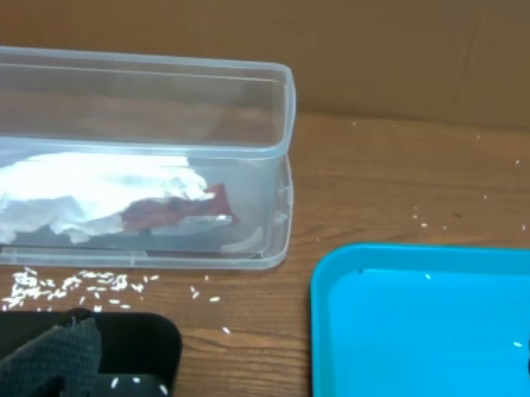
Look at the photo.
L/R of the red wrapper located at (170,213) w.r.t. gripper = left
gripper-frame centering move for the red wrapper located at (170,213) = 4 inches left, 4 inches down
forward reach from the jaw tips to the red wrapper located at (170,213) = 8 inches
